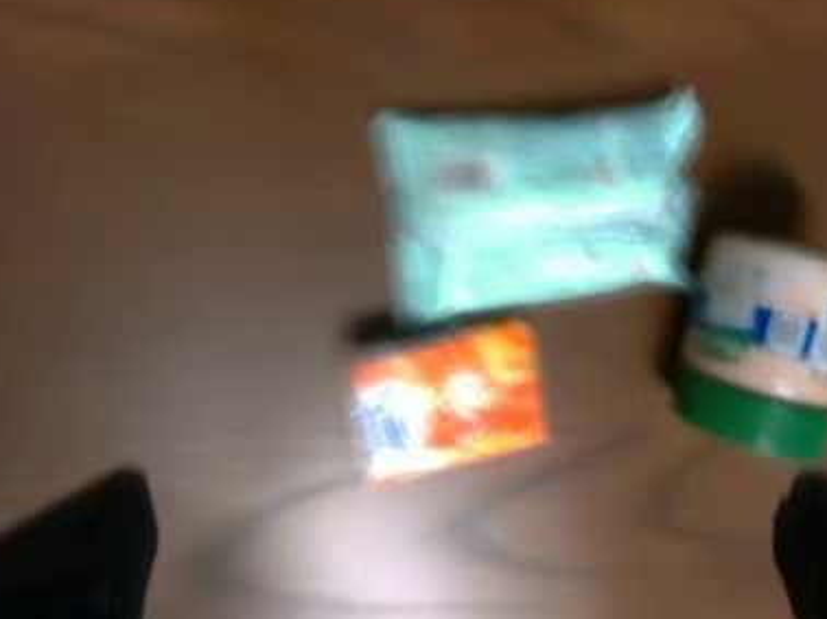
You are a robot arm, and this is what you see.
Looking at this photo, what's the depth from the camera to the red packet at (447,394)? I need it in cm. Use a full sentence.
The z-distance from the camera to the red packet at (447,394) is 28.2 centimeters.
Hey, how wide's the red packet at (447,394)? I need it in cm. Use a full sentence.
Edge to edge, the red packet at (447,394) spans 5.2 centimeters.
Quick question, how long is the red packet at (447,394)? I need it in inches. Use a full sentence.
Physically, the red packet at (447,394) is about 3.0 inches in length.
